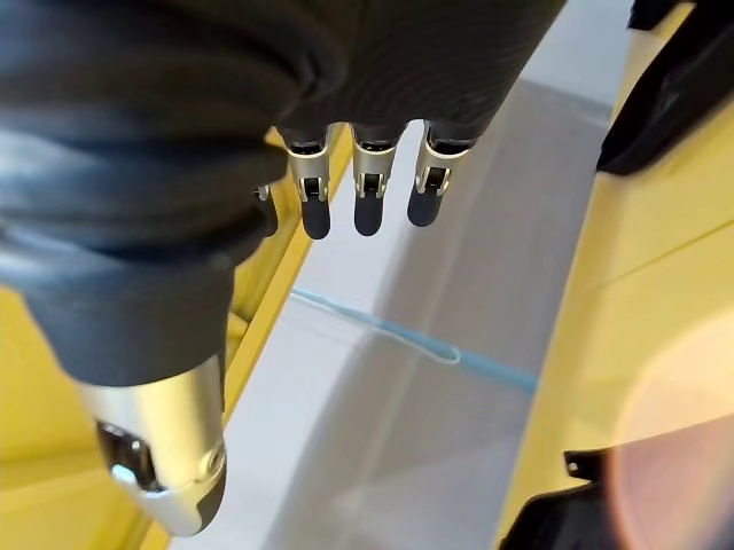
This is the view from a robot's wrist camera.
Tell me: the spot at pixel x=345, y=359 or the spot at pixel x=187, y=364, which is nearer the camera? The spot at pixel x=187, y=364.
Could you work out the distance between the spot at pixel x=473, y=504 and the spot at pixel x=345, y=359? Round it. Approximately 34 cm.
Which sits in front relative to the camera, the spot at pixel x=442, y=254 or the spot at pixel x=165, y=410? The spot at pixel x=165, y=410.
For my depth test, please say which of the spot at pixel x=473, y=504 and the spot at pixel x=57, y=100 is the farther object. The spot at pixel x=473, y=504.
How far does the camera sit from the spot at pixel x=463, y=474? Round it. Approximately 65 cm.
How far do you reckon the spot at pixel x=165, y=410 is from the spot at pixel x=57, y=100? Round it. Approximately 6 cm.
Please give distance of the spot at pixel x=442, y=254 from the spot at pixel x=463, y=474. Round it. Approximately 42 cm.
